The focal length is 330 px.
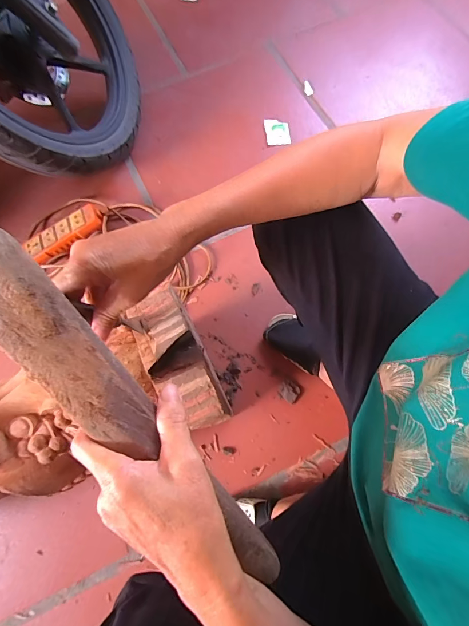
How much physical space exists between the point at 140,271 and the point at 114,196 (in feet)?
2.085

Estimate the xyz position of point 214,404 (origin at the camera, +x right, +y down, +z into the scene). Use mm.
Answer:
(-23, 104, 380)

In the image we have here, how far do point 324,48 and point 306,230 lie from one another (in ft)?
3.014

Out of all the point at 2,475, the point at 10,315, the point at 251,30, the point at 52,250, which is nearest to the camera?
the point at 10,315

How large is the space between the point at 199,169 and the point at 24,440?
71.9cm

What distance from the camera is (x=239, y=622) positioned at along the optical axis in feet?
0.673

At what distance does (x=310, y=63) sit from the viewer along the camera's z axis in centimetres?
93.5

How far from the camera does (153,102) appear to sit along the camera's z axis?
0.915 m

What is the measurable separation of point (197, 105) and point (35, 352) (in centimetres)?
89.0

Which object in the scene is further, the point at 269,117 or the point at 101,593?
the point at 269,117

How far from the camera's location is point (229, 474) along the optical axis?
2.038ft

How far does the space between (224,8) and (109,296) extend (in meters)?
1.195

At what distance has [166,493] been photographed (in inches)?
8.38

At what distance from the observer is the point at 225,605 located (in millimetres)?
203

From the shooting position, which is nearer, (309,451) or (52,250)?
(309,451)

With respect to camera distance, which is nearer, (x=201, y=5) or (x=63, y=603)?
(x=63, y=603)

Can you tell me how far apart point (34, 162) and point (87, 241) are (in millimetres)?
506

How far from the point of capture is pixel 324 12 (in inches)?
40.37

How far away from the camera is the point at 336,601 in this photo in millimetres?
360

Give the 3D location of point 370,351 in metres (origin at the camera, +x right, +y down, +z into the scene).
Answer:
(0.174, 0.049, 0.425)

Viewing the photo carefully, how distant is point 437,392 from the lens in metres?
0.273

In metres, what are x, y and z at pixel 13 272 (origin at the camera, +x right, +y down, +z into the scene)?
(-0.135, -0.025, 0.203)

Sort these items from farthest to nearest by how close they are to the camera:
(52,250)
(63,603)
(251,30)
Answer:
(251,30), (52,250), (63,603)
